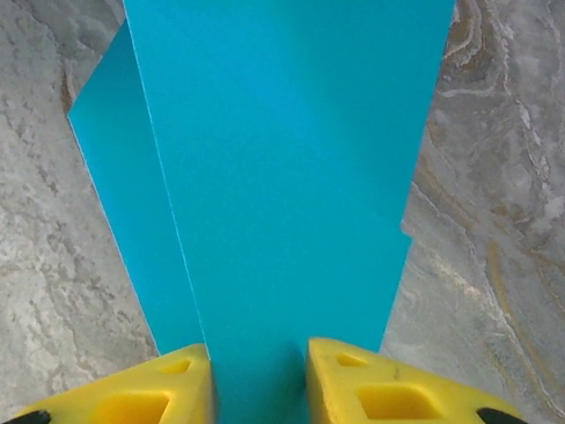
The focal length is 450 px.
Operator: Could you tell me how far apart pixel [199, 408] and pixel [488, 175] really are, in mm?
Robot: About 116 millimetres.
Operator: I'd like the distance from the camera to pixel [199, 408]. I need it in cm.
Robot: Roughly 6.9 centimetres.
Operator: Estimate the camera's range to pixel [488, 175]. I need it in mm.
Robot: That's 145 millimetres.
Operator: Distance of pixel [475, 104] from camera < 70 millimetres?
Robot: No
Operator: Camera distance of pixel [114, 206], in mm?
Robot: It's roughly 117 millimetres from the lens.
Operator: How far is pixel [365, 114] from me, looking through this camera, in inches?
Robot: It's roughly 4.8 inches from the lens.
